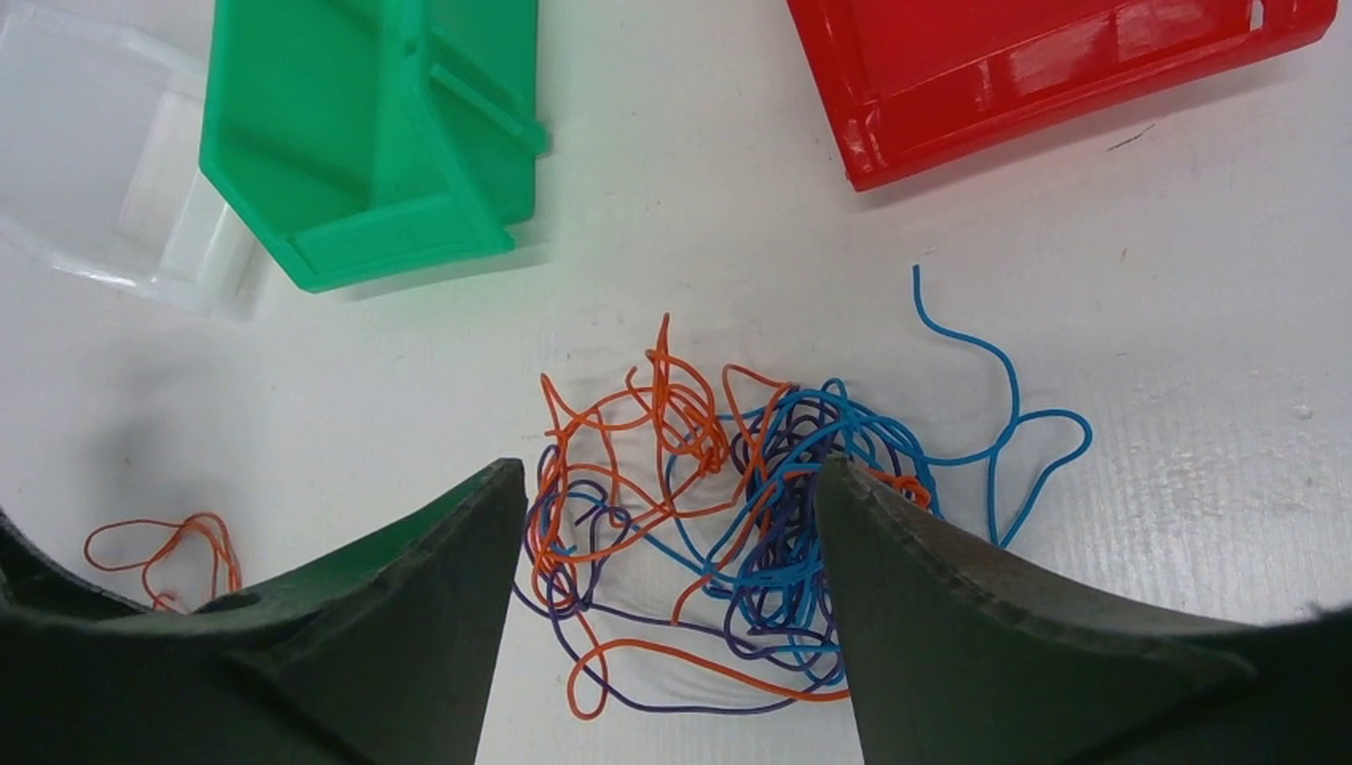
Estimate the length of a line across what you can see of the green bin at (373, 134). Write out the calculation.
Physical span ≈ 13.8 cm
Edges: (203, 145), (546, 145)
Span in the image = 546 - 203 = 343 px
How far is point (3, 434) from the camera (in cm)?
48.3
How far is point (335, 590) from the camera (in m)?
0.076
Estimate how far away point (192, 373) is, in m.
0.398
